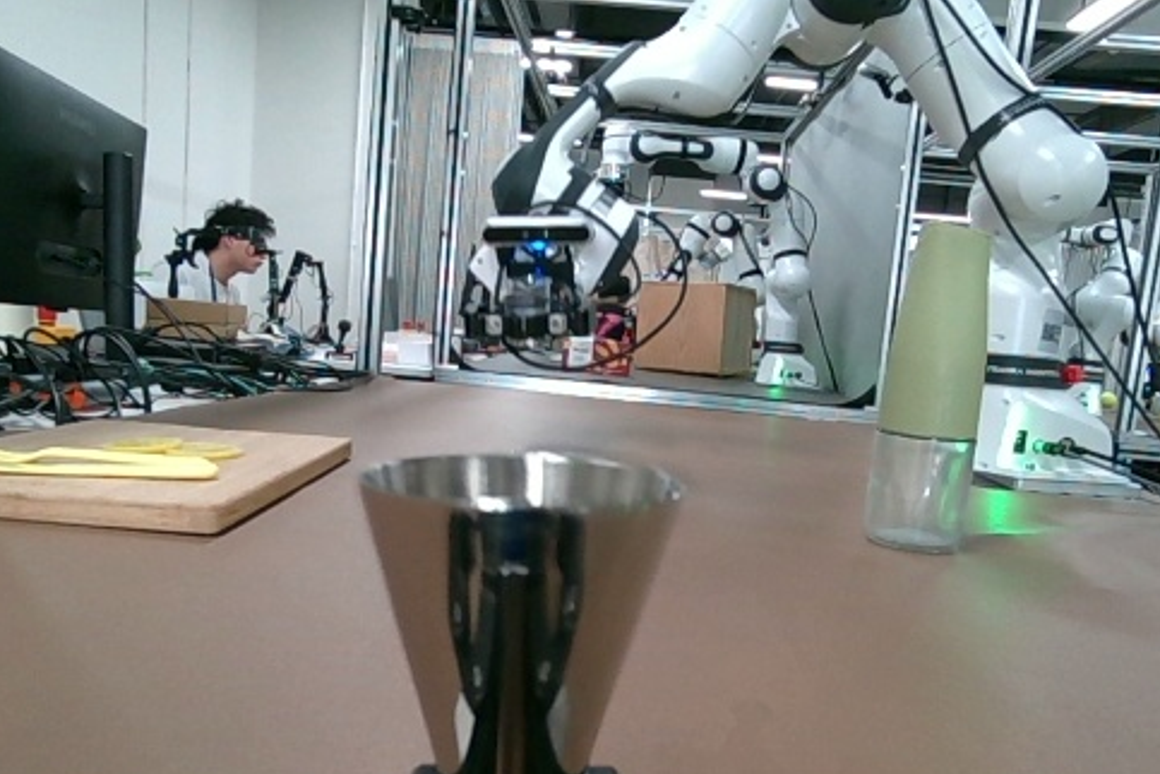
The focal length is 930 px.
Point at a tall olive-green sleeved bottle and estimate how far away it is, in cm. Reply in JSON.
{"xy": [935, 368], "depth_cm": 66.0}
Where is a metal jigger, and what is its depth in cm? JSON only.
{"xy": [519, 556], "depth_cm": 11.6}
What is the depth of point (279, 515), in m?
0.602
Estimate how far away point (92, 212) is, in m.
1.394
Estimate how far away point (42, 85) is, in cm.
125.2
